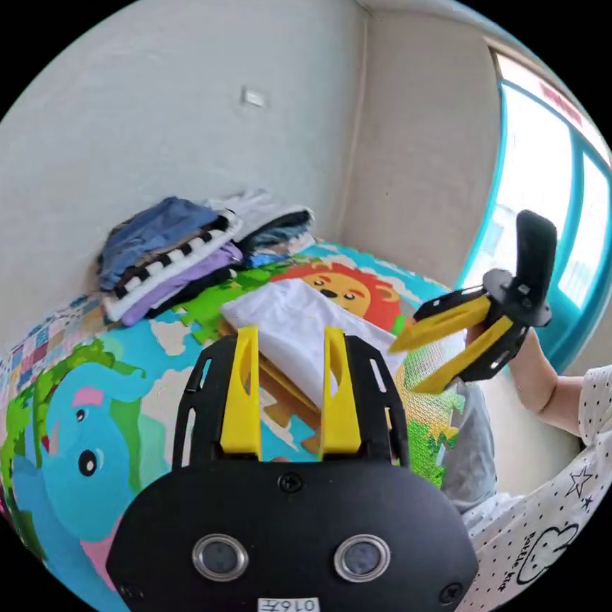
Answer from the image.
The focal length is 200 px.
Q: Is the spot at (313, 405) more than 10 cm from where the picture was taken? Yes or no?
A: yes
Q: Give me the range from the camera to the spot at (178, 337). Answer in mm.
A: 352 mm
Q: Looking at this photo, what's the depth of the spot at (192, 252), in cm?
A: 45.5 cm
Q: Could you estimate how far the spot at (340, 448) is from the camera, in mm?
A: 57 mm
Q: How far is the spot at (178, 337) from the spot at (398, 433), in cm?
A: 41.4 cm
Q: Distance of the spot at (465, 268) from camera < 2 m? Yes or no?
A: yes
